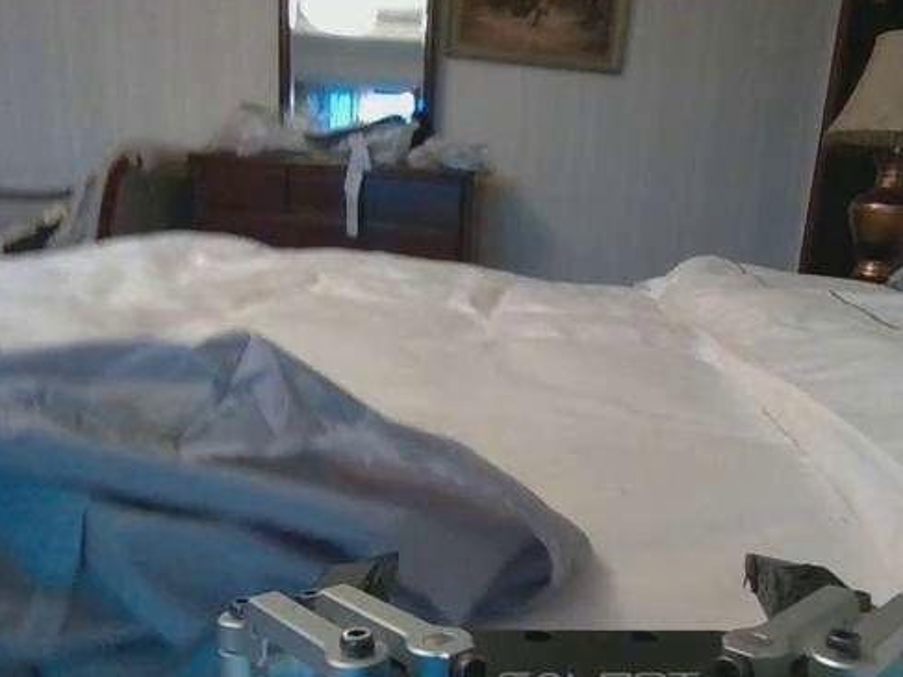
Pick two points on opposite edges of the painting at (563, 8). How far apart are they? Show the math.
Physical span: about 78.6 cm
Opposite edges: (453, 4), (627, 11)
Span in pixels = sqrt((627 - 453)^2 + (11 - 4)^2) = 174 px
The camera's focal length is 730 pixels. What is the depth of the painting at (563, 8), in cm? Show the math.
Distance = focal length * physical span / span in pixels = 730 * 78.6 / 174 = 329.8 cm
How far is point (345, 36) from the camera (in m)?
3.253
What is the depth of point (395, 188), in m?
2.983
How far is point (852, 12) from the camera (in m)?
3.154
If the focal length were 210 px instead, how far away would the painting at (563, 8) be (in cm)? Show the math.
Distance = focal length * physical span / span in pixels = 210 * 78.6 / 174 = 94.9 cm
